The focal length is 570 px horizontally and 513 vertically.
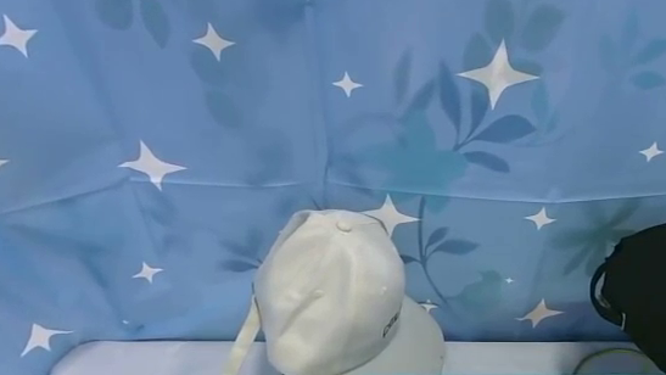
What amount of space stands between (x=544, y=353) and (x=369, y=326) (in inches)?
11.79

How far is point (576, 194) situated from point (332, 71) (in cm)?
26.6

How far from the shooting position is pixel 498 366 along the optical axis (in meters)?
0.665

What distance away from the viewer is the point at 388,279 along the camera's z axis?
52.4 centimetres

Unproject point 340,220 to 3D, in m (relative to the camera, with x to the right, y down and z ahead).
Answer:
(0.007, 0.033, 0.530)

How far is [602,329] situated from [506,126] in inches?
14.81

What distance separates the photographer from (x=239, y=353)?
1.807 ft

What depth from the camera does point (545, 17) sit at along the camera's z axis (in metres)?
0.437

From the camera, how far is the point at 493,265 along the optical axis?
622mm

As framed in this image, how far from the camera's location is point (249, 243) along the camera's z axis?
65.8 cm

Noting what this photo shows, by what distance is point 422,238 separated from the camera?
2.031 ft

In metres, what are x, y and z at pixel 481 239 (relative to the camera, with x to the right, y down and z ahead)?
(0.157, 0.060, 0.595)

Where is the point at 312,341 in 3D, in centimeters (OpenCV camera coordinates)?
(-1.9, 15.3, 51.3)

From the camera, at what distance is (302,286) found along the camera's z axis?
515mm

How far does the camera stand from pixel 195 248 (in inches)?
26.49
